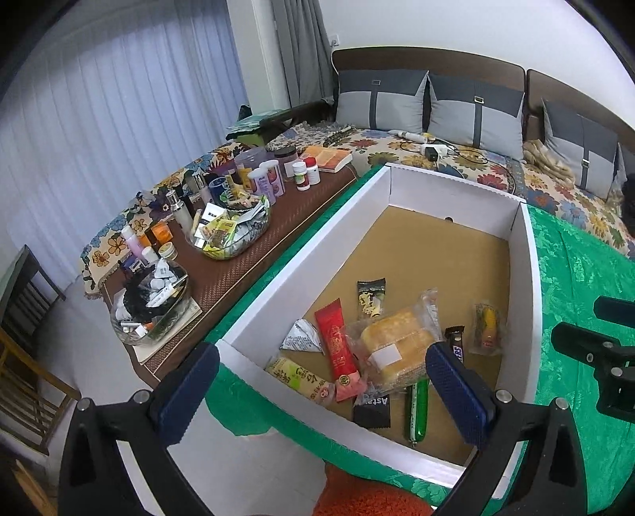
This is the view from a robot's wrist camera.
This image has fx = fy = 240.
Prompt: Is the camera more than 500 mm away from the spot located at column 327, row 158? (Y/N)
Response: Y

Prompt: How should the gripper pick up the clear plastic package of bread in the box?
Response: Gently, without squashing it

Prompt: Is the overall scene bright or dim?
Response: Bright

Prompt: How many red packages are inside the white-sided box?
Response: Just one

